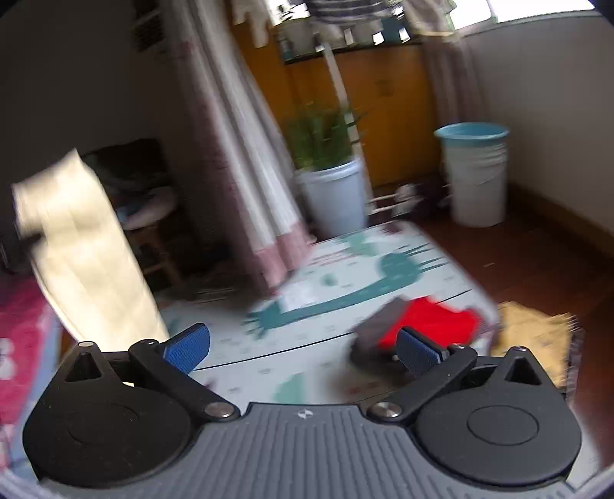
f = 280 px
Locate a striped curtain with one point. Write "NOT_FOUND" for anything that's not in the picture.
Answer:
<245, 172>
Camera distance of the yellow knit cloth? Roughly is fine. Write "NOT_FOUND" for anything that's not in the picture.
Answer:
0.4 m
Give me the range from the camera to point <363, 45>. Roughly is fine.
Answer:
1.3 m
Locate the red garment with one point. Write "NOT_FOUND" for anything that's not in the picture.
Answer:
<426, 322>
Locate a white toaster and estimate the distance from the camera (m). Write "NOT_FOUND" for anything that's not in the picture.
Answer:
NOT_FOUND
